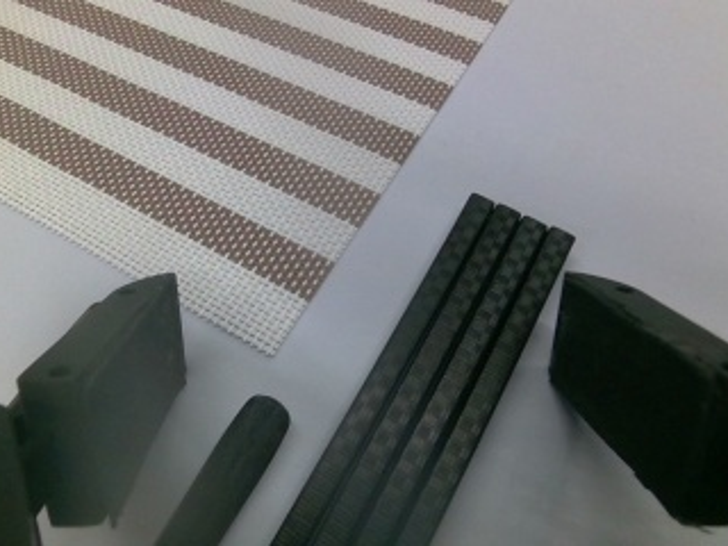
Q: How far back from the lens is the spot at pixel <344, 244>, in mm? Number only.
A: 116
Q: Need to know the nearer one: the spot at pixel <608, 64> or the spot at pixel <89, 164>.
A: spot at pixel <89, 164>
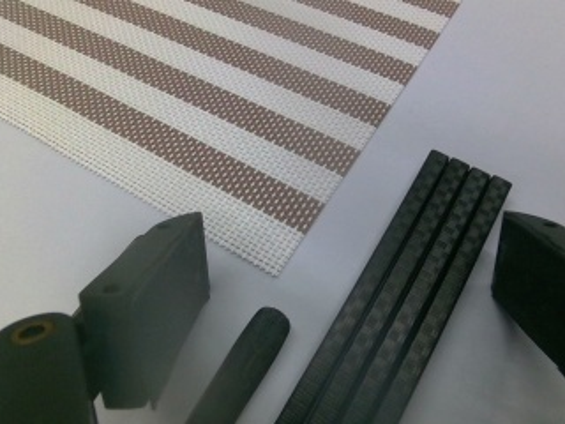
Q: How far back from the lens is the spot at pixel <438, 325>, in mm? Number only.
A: 89
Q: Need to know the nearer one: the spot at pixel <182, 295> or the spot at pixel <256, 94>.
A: spot at pixel <182, 295>
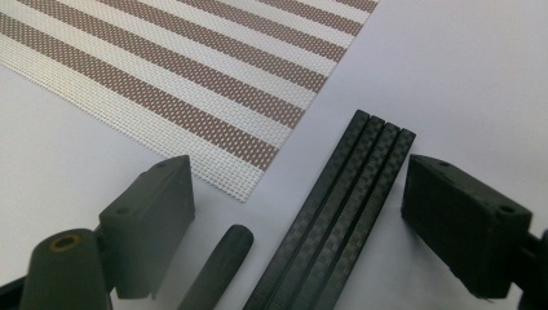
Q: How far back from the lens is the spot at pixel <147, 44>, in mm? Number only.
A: 144
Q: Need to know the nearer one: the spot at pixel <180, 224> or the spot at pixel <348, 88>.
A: spot at pixel <180, 224>
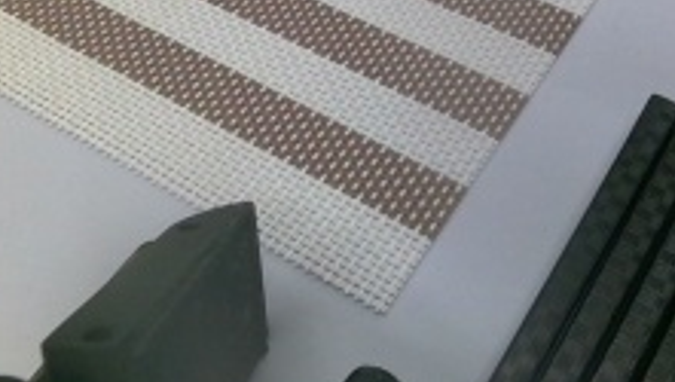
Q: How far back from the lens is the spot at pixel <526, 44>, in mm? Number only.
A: 125
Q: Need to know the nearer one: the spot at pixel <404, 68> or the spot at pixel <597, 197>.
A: spot at pixel <597, 197>
